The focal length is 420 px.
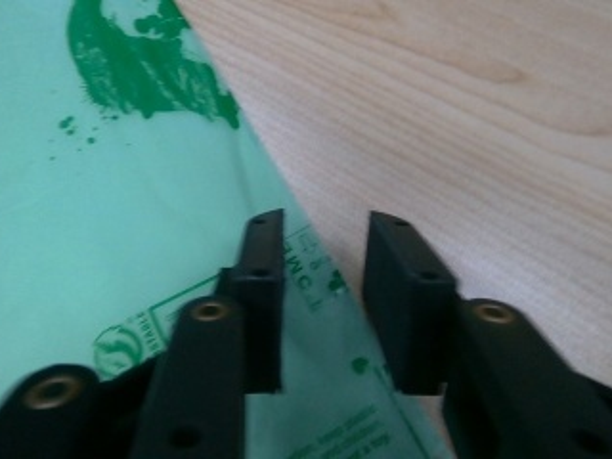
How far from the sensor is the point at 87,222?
3.83 inches

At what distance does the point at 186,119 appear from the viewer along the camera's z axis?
0.128 metres

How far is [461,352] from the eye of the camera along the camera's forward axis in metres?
0.069

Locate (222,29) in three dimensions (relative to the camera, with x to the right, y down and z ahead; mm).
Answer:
(-28, -67, 137)

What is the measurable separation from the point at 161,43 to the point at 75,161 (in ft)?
0.186

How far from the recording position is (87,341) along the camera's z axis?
87 mm

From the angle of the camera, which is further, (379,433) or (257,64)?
(257,64)

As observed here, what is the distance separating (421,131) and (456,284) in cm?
7.0

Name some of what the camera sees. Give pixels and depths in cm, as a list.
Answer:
- bag (54,213): 9.6 cm

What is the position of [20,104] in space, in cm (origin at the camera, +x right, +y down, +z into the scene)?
(-8.3, -3.7, 11.6)

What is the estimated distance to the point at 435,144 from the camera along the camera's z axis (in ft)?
0.423

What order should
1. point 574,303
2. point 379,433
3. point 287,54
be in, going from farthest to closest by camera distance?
point 287,54, point 574,303, point 379,433

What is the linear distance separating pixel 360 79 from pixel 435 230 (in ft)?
0.179

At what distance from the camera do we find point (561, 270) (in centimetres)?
11.8

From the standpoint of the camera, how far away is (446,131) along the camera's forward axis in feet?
0.429

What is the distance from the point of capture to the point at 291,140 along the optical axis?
12.6 centimetres

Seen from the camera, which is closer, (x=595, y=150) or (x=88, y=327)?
(x=88, y=327)
